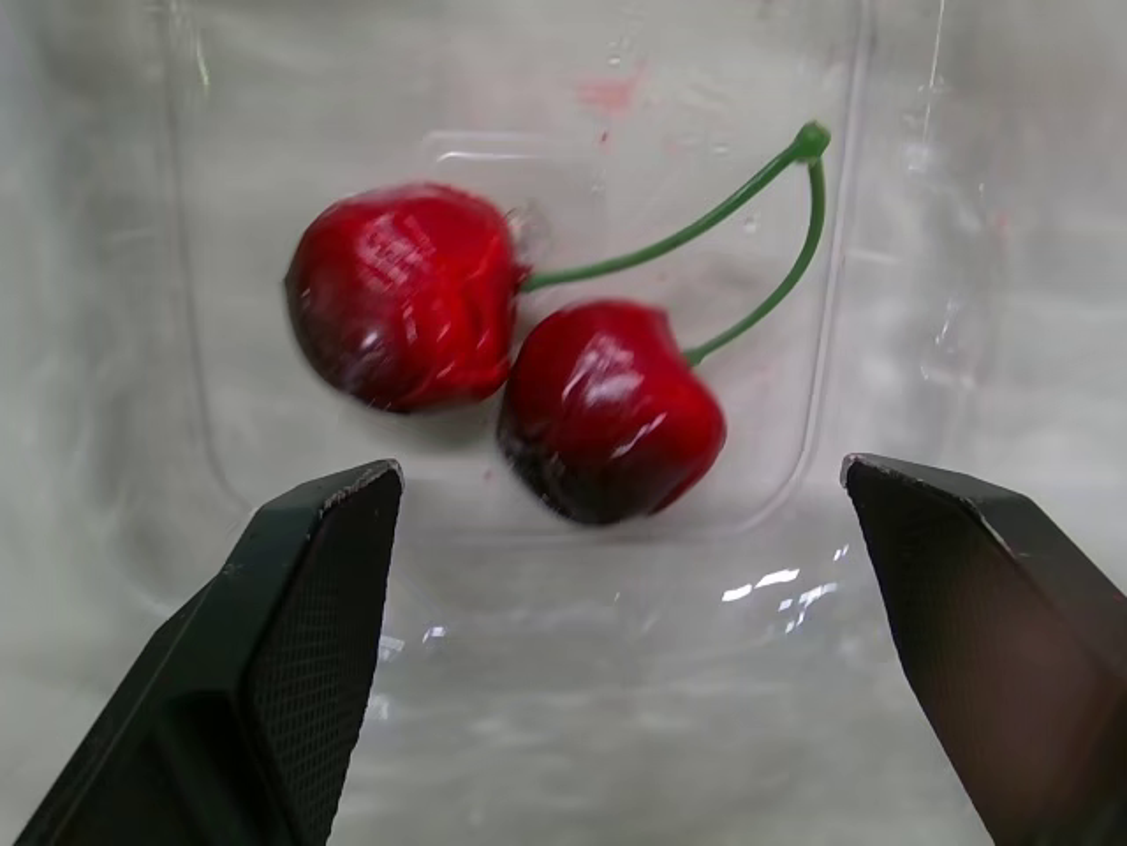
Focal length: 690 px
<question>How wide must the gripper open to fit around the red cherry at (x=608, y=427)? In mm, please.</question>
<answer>30 millimetres</answer>
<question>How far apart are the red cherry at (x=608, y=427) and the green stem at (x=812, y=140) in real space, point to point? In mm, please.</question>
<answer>59 millimetres</answer>
